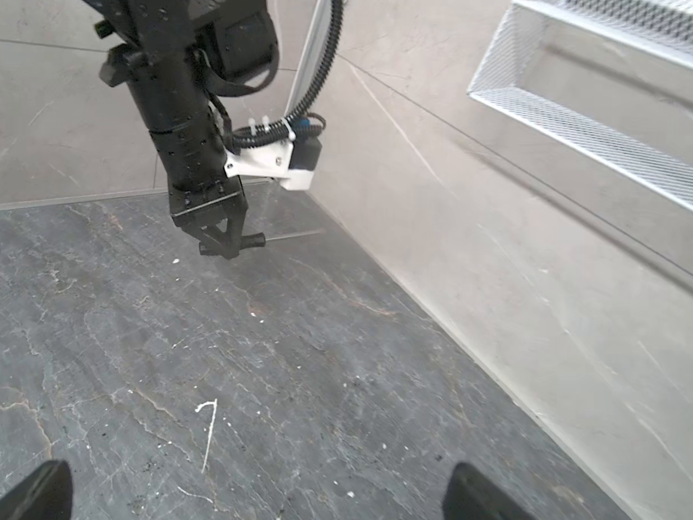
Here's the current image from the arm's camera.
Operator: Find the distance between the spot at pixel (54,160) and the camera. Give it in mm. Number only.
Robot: 491
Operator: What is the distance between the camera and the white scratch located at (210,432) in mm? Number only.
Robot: 348
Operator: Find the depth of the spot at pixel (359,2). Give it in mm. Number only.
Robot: 662
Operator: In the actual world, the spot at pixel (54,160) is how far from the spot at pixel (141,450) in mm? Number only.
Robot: 433
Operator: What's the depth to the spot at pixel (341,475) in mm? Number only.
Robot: 381
